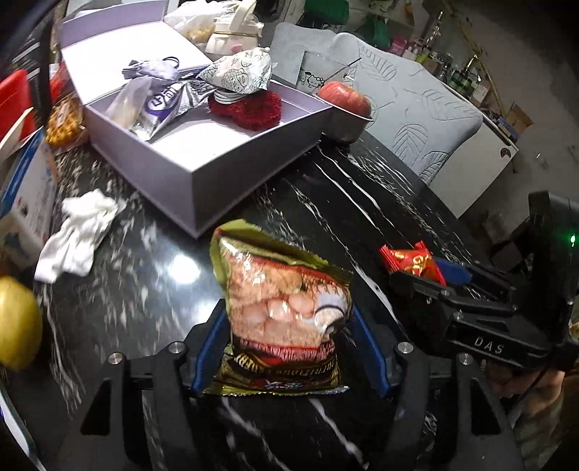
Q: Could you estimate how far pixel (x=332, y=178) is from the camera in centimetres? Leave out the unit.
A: 23.9
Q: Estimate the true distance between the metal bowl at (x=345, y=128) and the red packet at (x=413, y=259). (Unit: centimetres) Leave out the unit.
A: 20.0
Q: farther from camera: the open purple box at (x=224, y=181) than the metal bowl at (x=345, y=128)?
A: No
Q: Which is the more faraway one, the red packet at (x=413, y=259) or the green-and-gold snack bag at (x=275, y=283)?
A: red packet
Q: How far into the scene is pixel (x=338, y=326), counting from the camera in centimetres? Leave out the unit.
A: 9.0
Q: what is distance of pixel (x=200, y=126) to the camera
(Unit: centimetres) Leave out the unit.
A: 23.2
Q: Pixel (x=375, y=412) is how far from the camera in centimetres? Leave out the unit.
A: 11.2
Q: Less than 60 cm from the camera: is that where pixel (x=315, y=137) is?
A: Yes
